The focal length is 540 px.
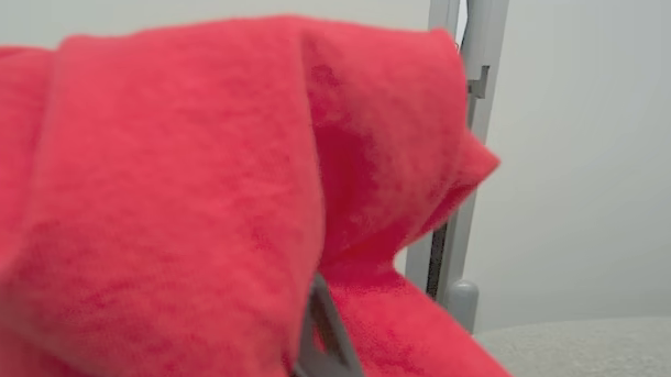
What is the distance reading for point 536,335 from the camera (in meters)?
0.405

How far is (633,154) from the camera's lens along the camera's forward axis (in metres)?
0.655

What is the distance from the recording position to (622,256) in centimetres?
70.5

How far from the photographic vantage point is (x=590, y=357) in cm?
36.3

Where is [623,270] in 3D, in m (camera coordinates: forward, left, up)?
(0.713, -0.367, -0.107)

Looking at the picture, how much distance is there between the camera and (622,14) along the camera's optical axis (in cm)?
59.5

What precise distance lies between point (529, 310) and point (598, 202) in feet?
0.527

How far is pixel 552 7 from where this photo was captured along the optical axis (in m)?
0.583

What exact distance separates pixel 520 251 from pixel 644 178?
16.2 centimetres

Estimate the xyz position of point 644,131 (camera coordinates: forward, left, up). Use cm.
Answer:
(64.7, -34.6, 6.3)

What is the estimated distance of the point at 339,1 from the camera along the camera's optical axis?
545 millimetres

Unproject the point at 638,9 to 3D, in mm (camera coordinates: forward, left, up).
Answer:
(596, -307, 181)

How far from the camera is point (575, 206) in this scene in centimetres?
67.0

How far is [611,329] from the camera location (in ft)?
1.354

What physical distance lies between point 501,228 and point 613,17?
0.815ft
